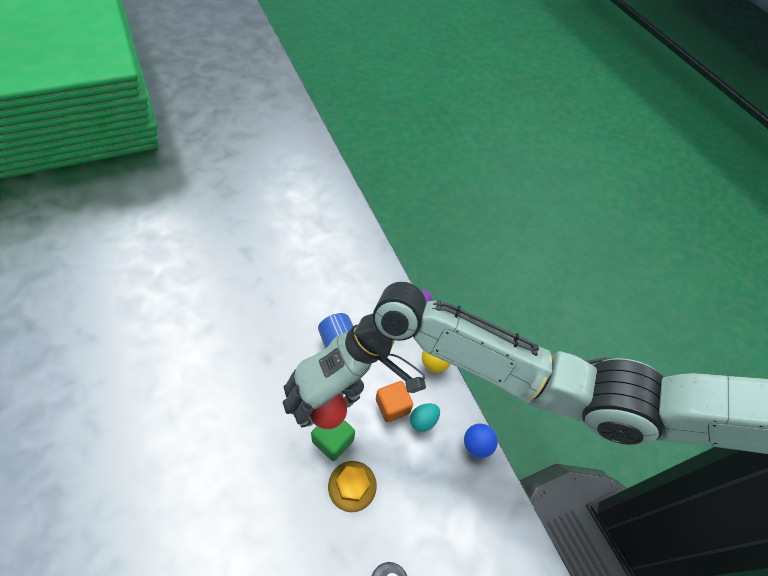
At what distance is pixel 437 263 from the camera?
239.1 cm

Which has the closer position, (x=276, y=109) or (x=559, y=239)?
(x=276, y=109)

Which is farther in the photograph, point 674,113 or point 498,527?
point 674,113

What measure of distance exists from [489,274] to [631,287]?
689 mm

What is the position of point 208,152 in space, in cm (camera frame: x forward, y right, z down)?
(147.0, -51.2, -39.5)

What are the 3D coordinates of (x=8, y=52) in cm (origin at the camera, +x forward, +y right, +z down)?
(126.6, -94.4, -59.2)

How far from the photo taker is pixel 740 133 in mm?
3184

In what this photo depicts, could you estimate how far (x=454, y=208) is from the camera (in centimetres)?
260.3

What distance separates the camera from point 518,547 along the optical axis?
94.9 cm

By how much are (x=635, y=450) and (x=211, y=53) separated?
214.7cm

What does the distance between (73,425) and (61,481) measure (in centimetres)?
10.8

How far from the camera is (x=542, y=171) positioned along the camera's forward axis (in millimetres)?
2822

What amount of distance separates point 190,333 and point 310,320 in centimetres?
27.0

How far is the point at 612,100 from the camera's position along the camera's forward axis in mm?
3266

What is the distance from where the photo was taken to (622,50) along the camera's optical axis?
3627mm

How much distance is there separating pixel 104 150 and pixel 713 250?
2.752 meters

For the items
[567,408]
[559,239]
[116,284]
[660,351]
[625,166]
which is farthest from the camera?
[625,166]

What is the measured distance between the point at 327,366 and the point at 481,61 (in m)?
3.167

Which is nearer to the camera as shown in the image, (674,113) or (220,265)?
(220,265)

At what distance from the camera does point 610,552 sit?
4.938ft

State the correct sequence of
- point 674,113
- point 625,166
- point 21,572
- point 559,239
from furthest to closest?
point 674,113 > point 625,166 > point 559,239 > point 21,572

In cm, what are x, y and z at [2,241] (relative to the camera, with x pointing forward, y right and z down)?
(123.5, -93.5, -11.4)

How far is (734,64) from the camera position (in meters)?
3.651
